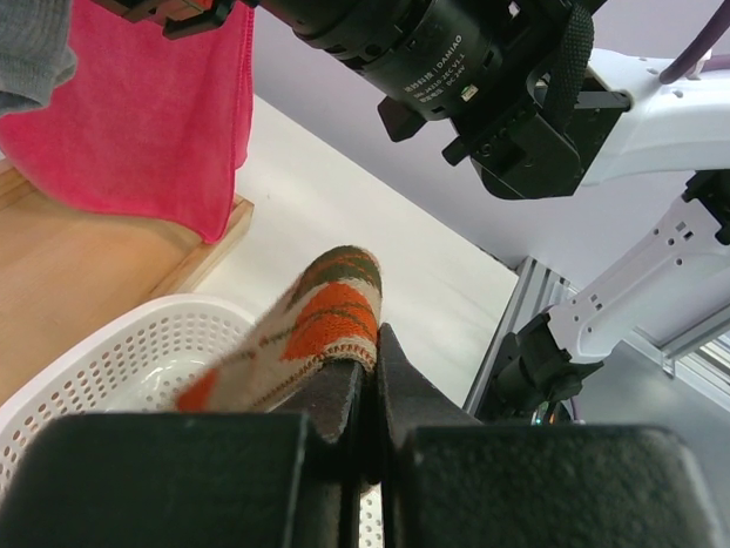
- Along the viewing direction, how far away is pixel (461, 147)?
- 21.8 centimeters
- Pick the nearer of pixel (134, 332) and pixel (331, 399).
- Pixel (331, 399)
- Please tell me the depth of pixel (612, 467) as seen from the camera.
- 3.2 centimeters
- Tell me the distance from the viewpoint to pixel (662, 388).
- 73.9 centimeters
